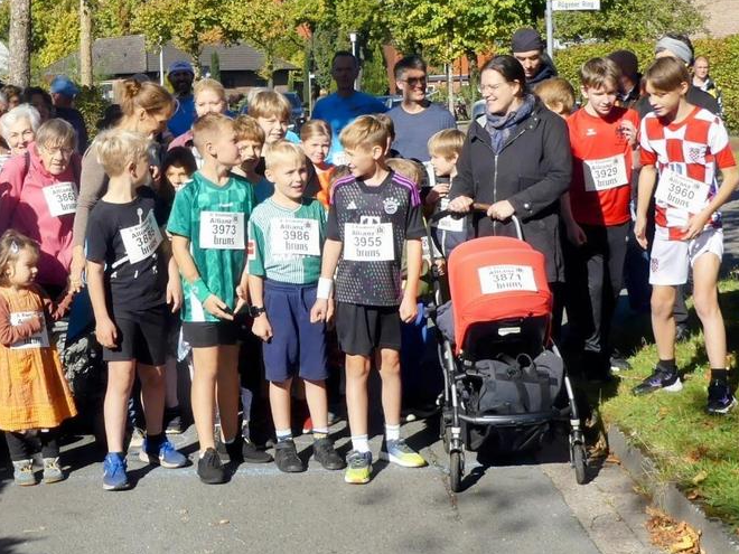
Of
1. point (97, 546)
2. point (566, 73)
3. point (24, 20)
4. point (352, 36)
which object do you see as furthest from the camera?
point (352, 36)

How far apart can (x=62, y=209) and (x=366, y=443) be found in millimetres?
2286

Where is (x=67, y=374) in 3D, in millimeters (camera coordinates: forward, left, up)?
(7450, 1738, -562)

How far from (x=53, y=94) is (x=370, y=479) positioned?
7.75 metres

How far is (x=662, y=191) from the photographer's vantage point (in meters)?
7.46

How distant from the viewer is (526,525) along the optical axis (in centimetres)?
624

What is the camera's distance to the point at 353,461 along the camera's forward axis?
691cm

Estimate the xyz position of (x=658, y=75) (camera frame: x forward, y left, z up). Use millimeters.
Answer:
(7249, -1591, 1110)

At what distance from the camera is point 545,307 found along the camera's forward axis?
673cm

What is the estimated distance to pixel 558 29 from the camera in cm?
3944

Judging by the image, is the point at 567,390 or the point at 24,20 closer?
the point at 567,390

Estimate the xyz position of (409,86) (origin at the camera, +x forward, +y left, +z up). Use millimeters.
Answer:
(9783, -297, 1427)

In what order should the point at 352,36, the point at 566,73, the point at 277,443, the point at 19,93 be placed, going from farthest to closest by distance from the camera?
the point at 352,36 → the point at 566,73 → the point at 19,93 → the point at 277,443

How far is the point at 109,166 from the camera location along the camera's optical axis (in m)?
6.88

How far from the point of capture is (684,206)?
7327 mm

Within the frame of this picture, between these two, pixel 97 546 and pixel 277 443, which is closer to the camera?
pixel 97 546

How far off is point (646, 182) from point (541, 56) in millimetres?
1655

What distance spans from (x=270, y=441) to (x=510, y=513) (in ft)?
5.71

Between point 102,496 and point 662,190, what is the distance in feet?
11.6

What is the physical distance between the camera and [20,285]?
23.1 ft

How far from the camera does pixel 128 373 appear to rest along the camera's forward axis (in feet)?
22.9

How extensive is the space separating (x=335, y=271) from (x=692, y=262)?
2031 mm

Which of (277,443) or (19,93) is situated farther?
(19,93)
